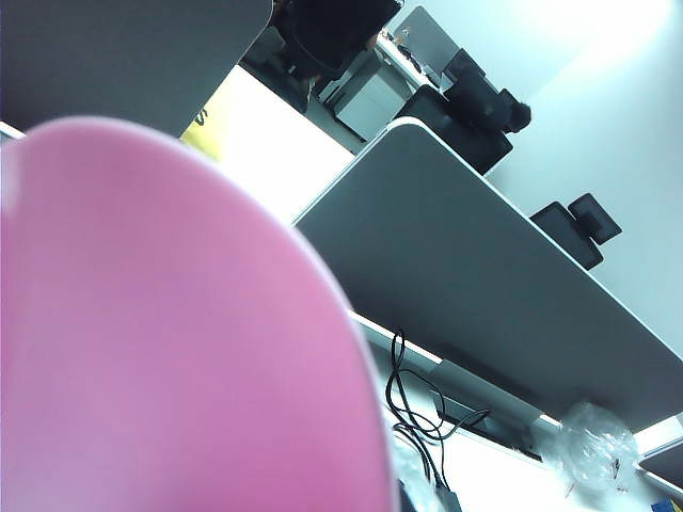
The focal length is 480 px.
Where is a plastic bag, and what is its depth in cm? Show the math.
Pixel: (593, 450)
Opposite edges: (568, 487), (621, 421)
Apparent span = √((621 - 568)² + (487 - 421)²) = 85 px
Physical span ≈ 20.6 cm
Distance = focal length × physical span / apparent span = 480 × 20.6 / 85 = 116.3 cm
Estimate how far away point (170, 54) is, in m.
0.534
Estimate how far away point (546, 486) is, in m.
1.039
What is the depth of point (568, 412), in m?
1.154
